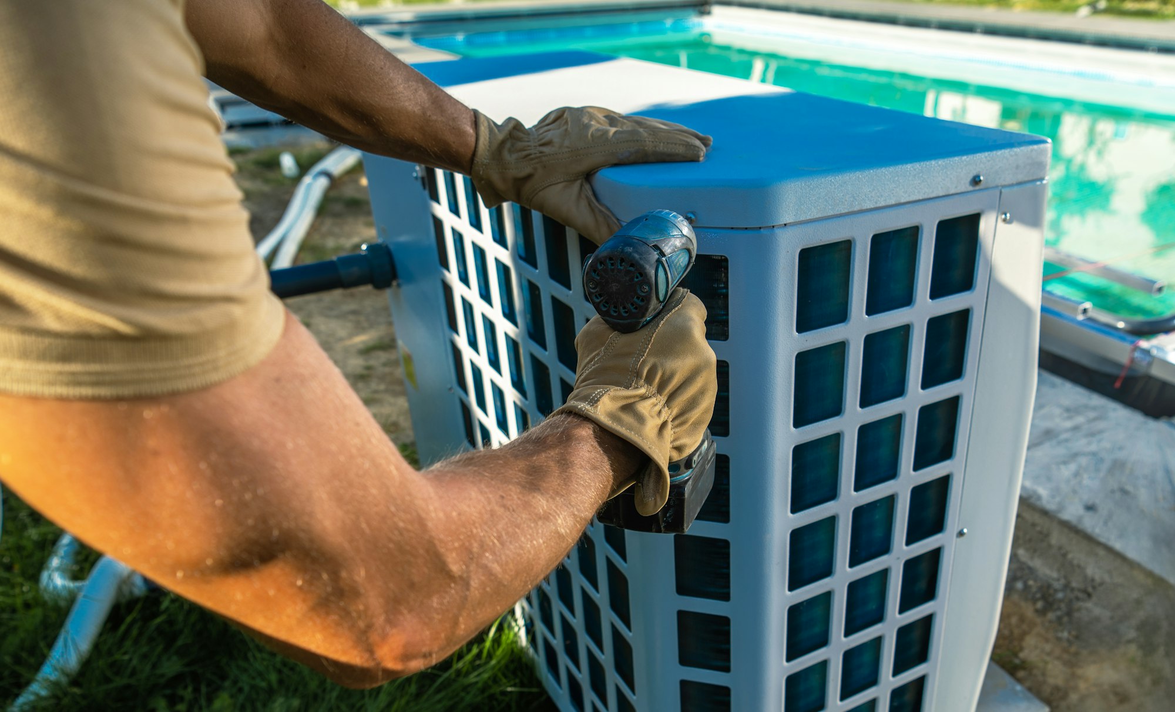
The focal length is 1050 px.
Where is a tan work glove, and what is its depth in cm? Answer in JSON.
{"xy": [571, 160], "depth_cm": 84.4}
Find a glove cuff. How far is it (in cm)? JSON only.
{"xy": [637, 431], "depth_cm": 68.3}
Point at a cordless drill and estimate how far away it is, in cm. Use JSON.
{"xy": [628, 309], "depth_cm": 68.2}
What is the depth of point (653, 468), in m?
0.700
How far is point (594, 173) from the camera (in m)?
0.838
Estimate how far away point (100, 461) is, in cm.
48.8
